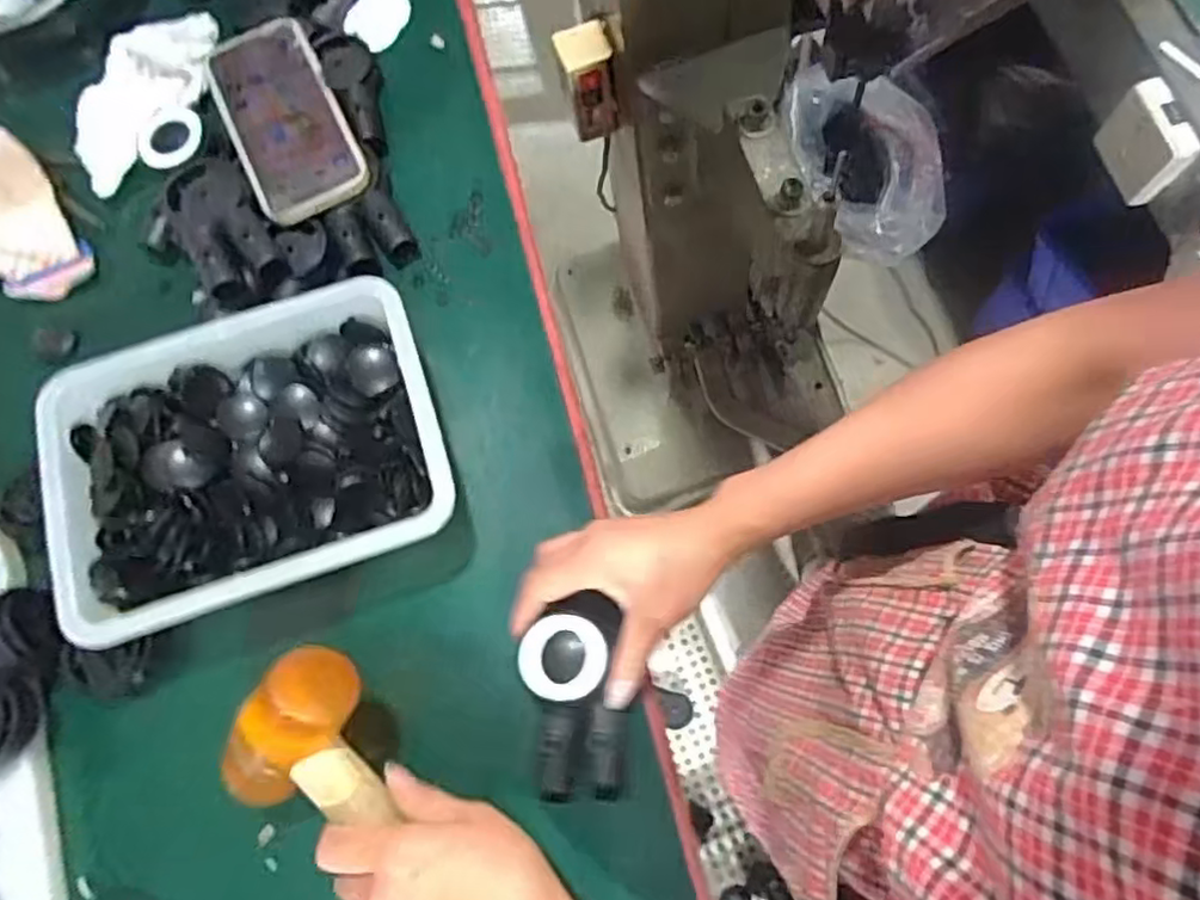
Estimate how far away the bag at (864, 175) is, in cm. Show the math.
Opposite edges: (810, 64), (903, 261)
True size across the line of sight ~ 19.2 cm
Size in the image = sqrt((903 - 810)**2 + (261 - 64)**2) = 218 px
Focal length ~ 770 px
Distance = focal length * true size / size in the image = 770 * 19.2 / 218 = 67.8 cm
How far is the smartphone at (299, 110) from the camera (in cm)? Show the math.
Opposite edges: (245, 32), (326, 211)
True size across the line of sight ~ 14.7 cm
Size in the image = sqrt((326 - 245)**2 + (211 - 32)**2) = 196 px
Distance = focal length * true size / size in the image = 770 * 14.7 / 196 = 57.8 cm
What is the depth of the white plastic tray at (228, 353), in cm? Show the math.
Opposite edges: (45, 525), (432, 396)
True size across the line of sight ~ 26.4 cm
Size in the image = sqrt((432 - 45)**2 + (525 - 396)**2) = 408 px
Distance = focal length * true size / size in the image = 770 * 26.4 / 408 = 49.8 cm
